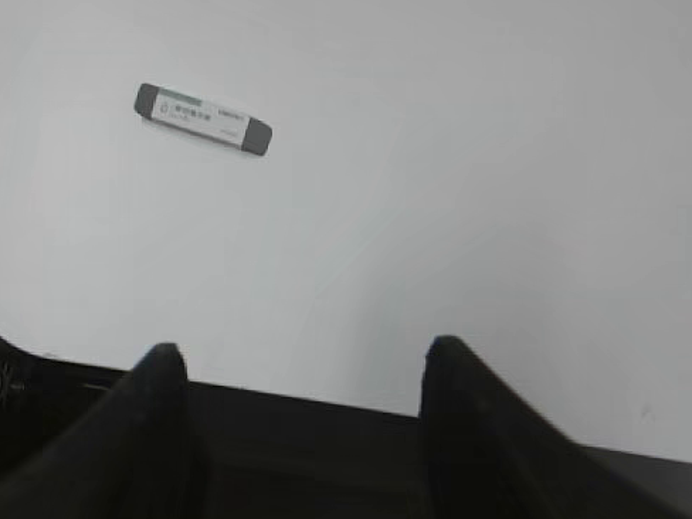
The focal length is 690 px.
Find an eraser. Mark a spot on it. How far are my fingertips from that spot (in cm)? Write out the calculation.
Where the fingertips would meet: pixel (311, 396), depth ~ 12.1 cm
Eraser: pixel (204, 119), depth ~ 32.0 cm
Ahead = object depth - fingertip depth = 32.0 - 12.1 = 19.9 cm
Right of the fingertips ~ -5.1 cm
Down from the fingertips ~ -8.5 cm
Straight-line distance = sqrt(ahead**2 + right**2 + down**2) = sqrt(19.9**2 + (-5.1)**2 + (-8.5)**2) = 22.2 cm
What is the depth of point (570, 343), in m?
0.34
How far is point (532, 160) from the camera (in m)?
0.34
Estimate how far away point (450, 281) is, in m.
0.34
